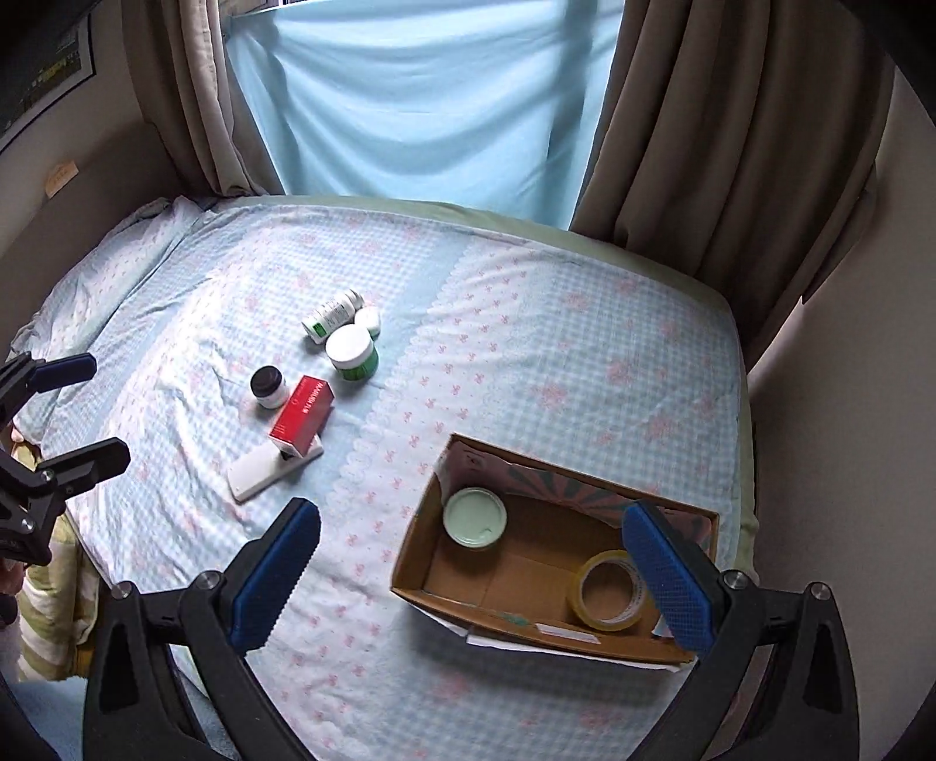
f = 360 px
Question: If the robot picked up the yellow tape roll seen at (629, 616) and carried it to the jar seen at (268, 384), would that object end up farther from the camera or closer to it than where it started?
Answer: farther

Question: To put the white pill bottle seen at (336, 312) where the yellow tape roll seen at (629, 616) is, should it go right or left in the photo?
Answer: right

Question: In terms of width, is the white lid seen at (349, 345) smaller than 1.6 inches? Reply YES or NO.
Answer: NO

Question: Imagine someone sliding the jar seen at (268, 384) over to the yellow tape roll seen at (629, 616). Right or left, in the image?
Answer: right

